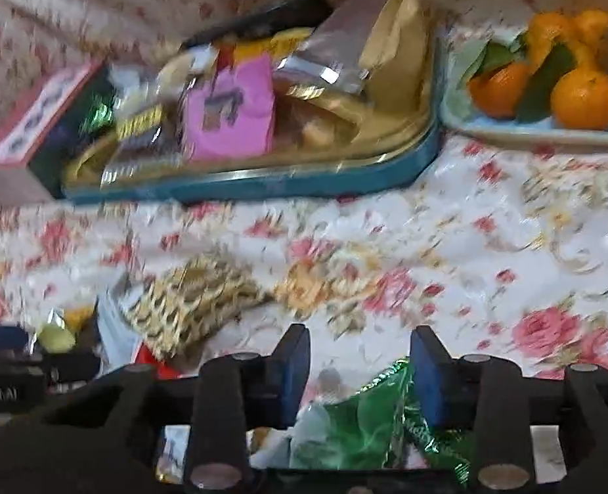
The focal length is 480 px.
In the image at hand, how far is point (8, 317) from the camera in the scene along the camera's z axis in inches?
12.19

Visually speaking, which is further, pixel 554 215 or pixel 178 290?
pixel 178 290

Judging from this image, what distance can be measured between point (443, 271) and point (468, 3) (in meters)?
0.239

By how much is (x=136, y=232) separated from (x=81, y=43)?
273mm

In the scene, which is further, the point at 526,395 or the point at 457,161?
the point at 457,161

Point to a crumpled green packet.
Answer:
[369, 416]

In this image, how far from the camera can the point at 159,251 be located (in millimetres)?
292

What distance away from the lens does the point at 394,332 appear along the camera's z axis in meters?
0.210

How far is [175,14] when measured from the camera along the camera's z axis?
43.7 centimetres

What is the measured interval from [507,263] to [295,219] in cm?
11.9

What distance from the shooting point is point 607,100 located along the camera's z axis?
0.715 ft

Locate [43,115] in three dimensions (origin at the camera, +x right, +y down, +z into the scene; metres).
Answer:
(-0.235, -0.111, 0.382)

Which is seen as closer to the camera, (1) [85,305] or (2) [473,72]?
(2) [473,72]

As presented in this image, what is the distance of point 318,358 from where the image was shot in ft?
0.700

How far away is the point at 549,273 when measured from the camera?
0.653ft

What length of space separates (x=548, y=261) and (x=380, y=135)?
0.111 metres

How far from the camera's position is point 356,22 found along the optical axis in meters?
0.324

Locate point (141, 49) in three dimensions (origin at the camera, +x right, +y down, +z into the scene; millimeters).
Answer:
(-173, -199, 460)
